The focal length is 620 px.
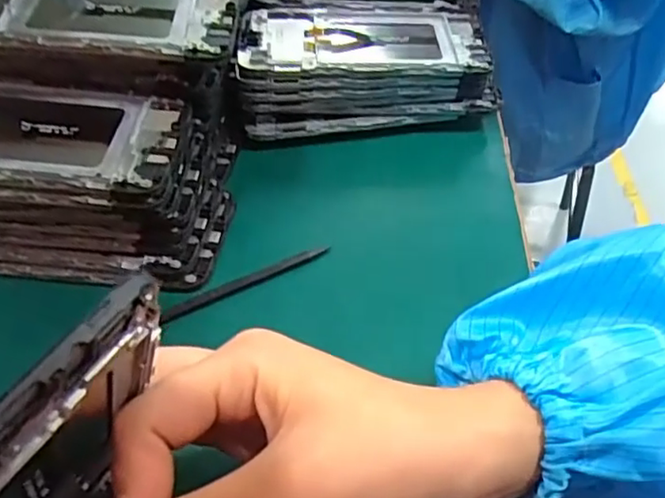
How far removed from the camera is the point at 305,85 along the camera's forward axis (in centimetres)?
38.3

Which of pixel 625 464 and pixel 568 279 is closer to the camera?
pixel 625 464

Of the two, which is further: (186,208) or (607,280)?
(186,208)

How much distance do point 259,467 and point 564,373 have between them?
0.11 m

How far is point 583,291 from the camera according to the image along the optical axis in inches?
9.15

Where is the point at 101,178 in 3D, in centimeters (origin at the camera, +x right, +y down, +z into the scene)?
(-10.7, -3.3, 30.3)

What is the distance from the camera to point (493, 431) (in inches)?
7.55

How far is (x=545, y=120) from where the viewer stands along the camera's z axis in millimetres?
874

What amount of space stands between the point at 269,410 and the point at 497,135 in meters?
0.28

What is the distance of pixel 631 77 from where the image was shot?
0.82 metres

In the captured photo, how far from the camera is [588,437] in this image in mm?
195

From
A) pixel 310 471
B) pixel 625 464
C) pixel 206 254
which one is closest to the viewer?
pixel 310 471

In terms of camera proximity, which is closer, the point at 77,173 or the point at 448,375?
the point at 448,375

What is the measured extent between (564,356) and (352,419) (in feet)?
0.27

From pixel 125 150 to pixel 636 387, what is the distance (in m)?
0.25

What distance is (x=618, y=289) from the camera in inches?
9.02

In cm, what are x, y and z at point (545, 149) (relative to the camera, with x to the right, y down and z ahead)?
(32.3, -15.0, 92.0)

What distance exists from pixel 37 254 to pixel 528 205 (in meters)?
1.27

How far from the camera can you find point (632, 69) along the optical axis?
81.1 centimetres

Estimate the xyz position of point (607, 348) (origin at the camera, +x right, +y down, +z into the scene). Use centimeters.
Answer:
(9.7, 3.5, 21.2)

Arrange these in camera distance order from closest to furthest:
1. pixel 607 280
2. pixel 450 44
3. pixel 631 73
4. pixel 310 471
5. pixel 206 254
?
pixel 310 471, pixel 607 280, pixel 206 254, pixel 450 44, pixel 631 73

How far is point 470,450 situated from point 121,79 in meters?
0.28

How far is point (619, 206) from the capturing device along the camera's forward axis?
1.50m
